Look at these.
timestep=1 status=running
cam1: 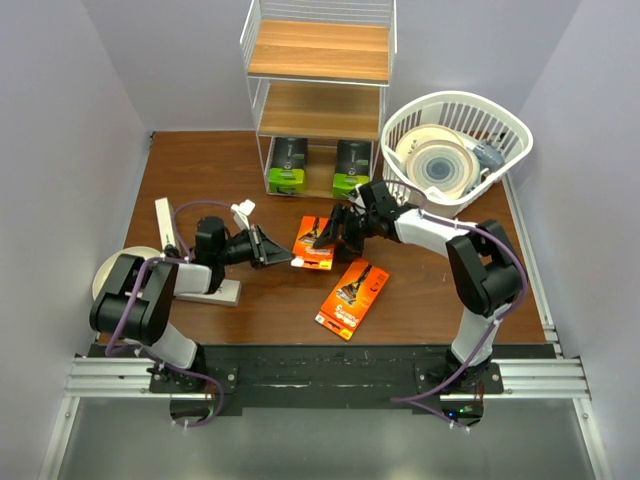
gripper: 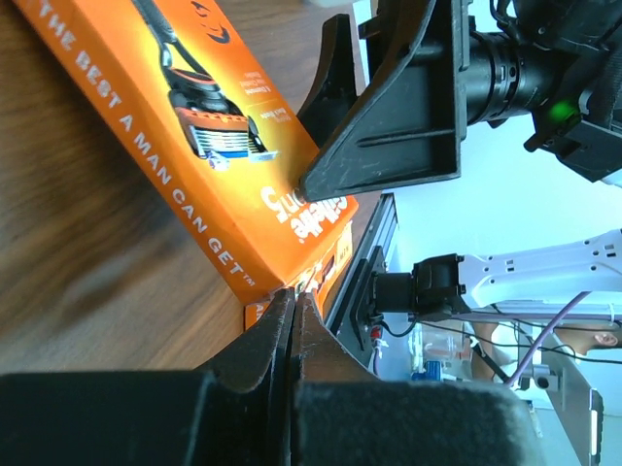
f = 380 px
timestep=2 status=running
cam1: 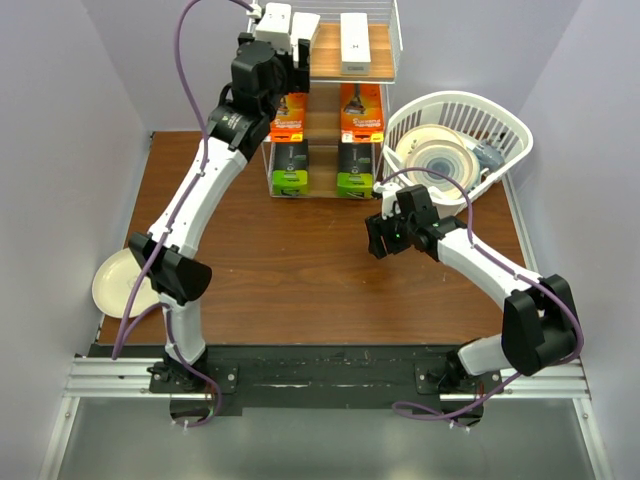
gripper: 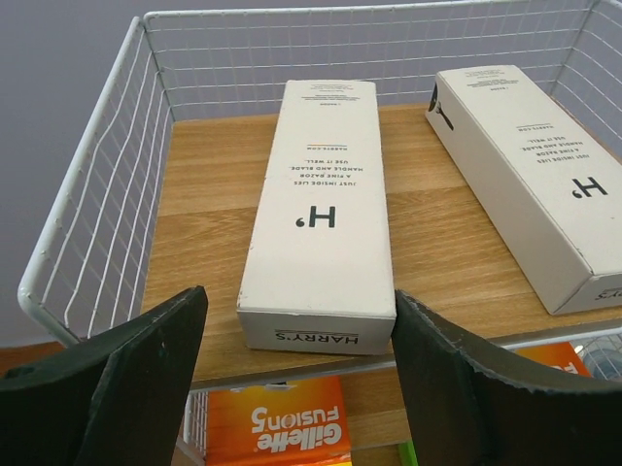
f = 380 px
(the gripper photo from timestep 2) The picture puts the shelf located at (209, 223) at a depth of 20.2 centimetres.
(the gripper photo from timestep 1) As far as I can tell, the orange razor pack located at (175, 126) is 13.9 centimetres from the camera.
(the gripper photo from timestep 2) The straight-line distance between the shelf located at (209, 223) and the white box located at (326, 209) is 7.6 centimetres.
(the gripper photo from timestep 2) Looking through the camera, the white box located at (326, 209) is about 15.7 centimetres away.
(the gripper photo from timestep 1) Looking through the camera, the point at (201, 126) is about 14.9 centimetres away.
